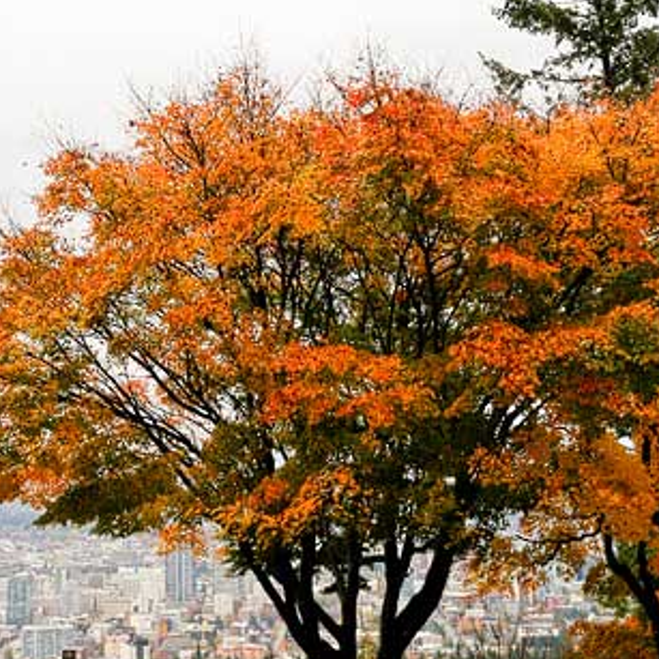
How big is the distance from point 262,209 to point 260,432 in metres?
2.89

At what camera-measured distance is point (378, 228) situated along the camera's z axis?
1380 centimetres

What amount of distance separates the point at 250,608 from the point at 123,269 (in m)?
37.3

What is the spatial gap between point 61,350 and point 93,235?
5.44 feet

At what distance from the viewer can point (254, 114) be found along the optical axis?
48.8 feet

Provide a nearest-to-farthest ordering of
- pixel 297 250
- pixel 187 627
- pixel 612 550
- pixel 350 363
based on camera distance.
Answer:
pixel 350 363, pixel 297 250, pixel 612 550, pixel 187 627

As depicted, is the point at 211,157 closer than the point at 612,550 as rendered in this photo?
Yes

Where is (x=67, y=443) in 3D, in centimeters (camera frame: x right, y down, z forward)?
(-343, 149, 1377)

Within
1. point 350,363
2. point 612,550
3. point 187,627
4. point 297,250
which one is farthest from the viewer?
point 187,627

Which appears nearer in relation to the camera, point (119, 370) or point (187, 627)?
point (119, 370)

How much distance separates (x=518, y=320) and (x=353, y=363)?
2.43 meters

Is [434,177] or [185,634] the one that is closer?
[434,177]

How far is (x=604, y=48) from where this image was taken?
76.4ft

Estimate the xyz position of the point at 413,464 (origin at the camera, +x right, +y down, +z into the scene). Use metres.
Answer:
(0.99, 1.66, 13.79)

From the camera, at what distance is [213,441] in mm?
13909

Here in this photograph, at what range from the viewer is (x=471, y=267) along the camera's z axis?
46.7 feet

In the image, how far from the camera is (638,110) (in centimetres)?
1464

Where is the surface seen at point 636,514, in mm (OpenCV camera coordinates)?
(3790, 2296, 14491)

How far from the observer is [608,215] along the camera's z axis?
13325 millimetres

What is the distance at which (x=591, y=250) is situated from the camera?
13.6m

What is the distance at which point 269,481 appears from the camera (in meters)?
13.0

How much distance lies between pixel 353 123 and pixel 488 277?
102 inches

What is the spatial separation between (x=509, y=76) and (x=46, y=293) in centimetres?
1432
